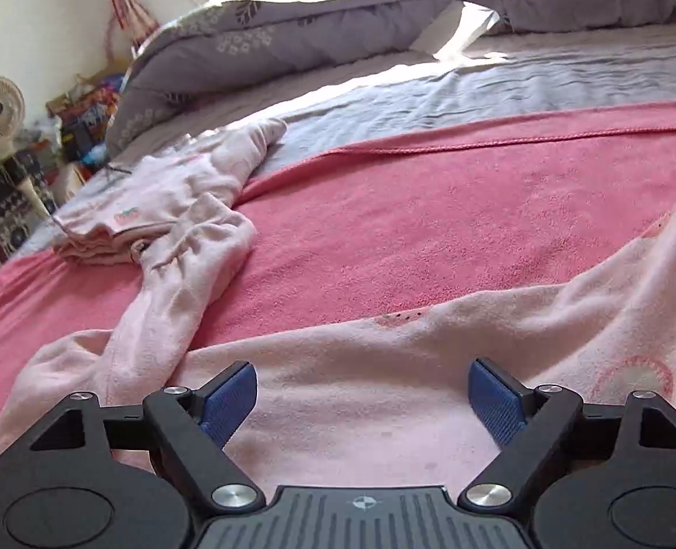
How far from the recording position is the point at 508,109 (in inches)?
15.24

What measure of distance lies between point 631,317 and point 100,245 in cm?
40.7

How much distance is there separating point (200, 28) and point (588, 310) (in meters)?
0.998

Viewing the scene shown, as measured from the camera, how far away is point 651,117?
286 mm

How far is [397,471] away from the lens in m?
0.132

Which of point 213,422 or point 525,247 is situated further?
point 525,247

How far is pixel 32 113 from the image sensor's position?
1629 mm

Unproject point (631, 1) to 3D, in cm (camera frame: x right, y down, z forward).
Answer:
(54.2, -51.5, 55.2)

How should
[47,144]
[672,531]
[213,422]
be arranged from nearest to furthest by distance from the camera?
1. [672,531]
2. [213,422]
3. [47,144]

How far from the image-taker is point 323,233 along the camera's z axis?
27.9 cm

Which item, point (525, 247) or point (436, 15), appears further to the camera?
point (436, 15)

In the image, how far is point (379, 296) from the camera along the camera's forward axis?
211 millimetres

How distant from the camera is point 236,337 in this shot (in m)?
0.219

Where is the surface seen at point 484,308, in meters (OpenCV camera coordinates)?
(0.060, 0.014, 0.171)

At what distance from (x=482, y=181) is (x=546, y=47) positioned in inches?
18.36

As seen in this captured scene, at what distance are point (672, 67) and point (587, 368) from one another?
1.691 ft

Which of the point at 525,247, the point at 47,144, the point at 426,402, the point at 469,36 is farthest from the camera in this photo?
the point at 47,144

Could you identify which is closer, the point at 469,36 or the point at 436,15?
the point at 469,36

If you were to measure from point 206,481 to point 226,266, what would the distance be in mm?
209

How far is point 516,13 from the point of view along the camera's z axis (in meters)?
0.651

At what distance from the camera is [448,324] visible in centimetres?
16.9

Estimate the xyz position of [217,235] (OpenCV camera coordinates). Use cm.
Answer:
(-8.4, -2.7, 29.3)

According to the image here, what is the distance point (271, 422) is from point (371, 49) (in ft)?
2.597
